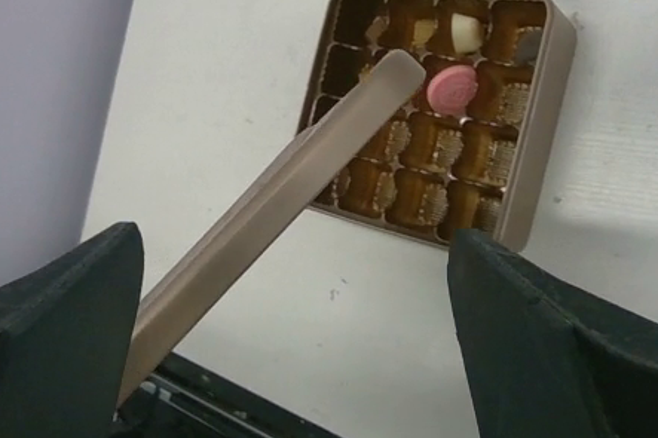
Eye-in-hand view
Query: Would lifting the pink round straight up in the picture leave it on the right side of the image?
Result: Yes
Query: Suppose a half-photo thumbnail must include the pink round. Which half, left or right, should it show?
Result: Right
